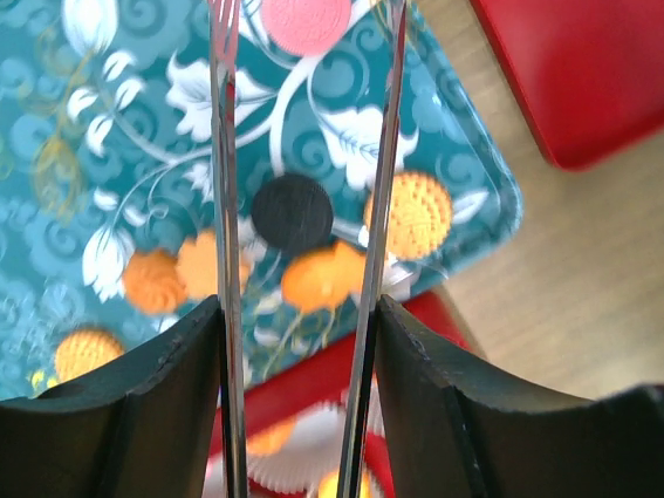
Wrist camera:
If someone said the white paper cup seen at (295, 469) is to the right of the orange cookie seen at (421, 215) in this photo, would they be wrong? yes
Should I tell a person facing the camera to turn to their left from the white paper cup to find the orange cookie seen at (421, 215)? yes
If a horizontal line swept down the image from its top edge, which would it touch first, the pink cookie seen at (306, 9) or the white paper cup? the pink cookie
